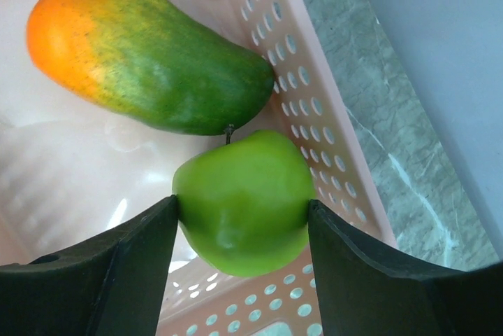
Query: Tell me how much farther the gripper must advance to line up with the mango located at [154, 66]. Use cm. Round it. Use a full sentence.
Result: Measured along the approach axis, the fingertips are short of the mango located at [154, 66] by 4 centimetres.
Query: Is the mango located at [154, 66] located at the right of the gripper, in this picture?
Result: nope
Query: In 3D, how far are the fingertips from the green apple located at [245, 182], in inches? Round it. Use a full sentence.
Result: The distance from the fingertips to the green apple located at [245, 182] is 1 inch.
